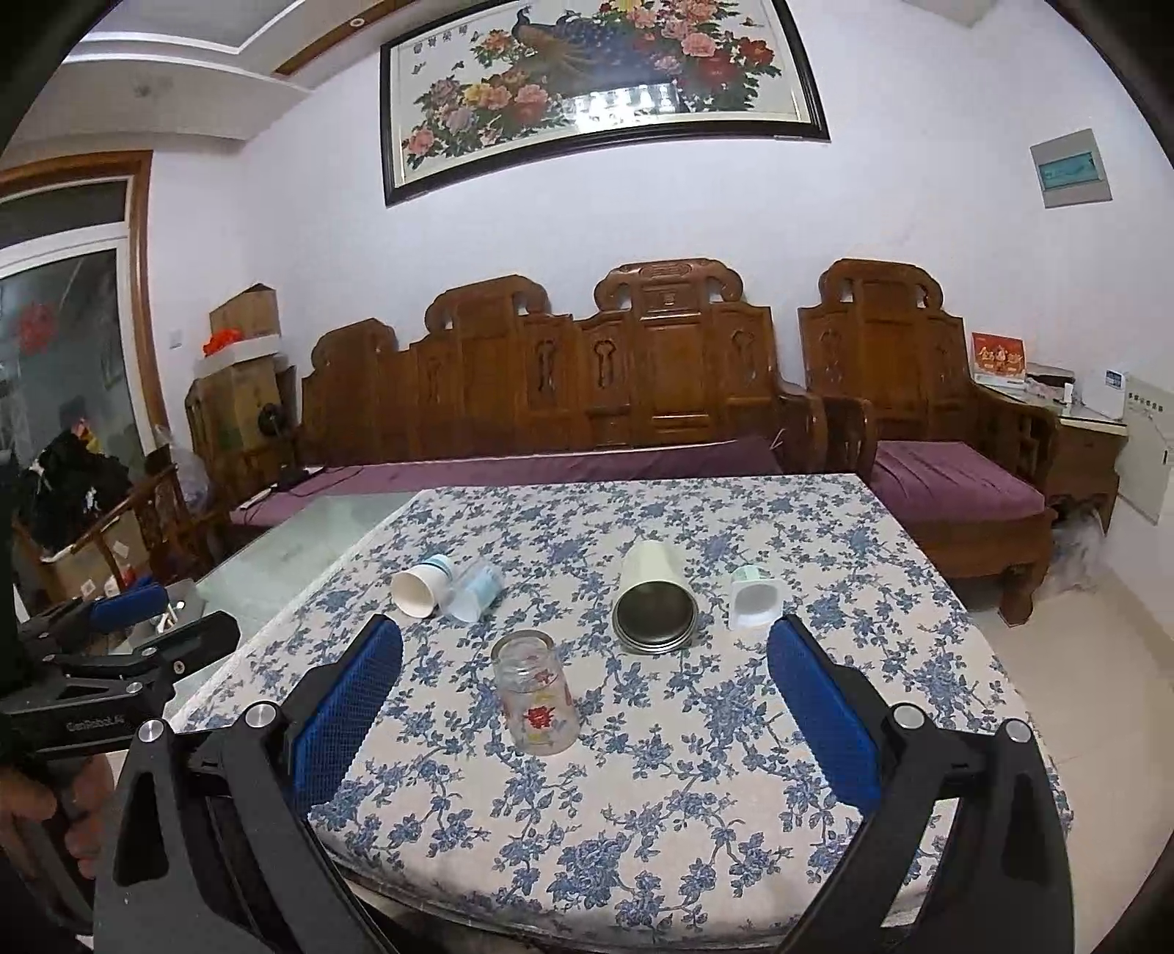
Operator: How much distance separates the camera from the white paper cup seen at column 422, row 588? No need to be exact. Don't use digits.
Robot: Five hundred sixty-one millimetres.
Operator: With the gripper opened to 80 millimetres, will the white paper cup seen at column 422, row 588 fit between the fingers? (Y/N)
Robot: Y.
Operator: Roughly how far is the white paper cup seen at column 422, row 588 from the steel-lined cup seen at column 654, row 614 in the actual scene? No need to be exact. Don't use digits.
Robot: Three hundred millimetres.
